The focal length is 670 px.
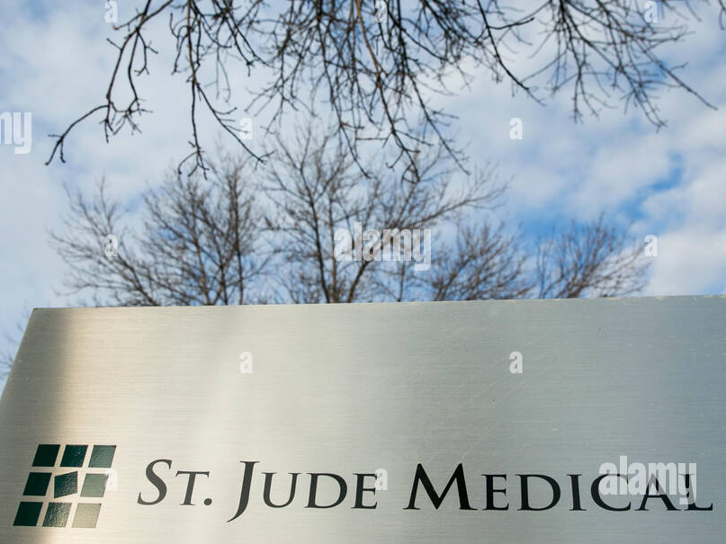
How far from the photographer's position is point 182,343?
2521 millimetres

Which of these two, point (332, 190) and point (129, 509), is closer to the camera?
point (129, 509)

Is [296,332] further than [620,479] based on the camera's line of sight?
Yes

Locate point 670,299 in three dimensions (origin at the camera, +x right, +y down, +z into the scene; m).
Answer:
(1.09, 0.10, 2.35)

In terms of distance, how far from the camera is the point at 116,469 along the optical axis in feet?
7.48

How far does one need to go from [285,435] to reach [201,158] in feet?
5.58

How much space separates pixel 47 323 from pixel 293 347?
1038 mm

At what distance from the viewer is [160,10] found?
10.7 ft

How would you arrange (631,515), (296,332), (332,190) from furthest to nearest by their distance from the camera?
(332,190) > (296,332) > (631,515)

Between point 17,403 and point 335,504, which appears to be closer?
point 335,504

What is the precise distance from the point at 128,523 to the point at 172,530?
0.50ft

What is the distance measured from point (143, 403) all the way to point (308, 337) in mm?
631

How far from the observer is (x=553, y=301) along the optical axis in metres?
2.40

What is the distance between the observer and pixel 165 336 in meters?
2.55

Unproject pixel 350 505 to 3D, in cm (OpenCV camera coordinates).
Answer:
(-4, 74, 212)

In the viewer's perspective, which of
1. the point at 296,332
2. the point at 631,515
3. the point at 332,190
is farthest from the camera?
the point at 332,190

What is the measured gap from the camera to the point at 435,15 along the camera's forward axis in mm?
3806

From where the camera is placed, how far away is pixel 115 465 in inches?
90.1

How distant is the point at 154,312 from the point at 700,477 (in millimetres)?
1999

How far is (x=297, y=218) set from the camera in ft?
34.4

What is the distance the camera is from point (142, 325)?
2.60 metres

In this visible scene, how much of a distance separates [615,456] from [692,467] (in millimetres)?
230

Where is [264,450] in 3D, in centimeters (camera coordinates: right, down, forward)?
(-33, 59, 224)
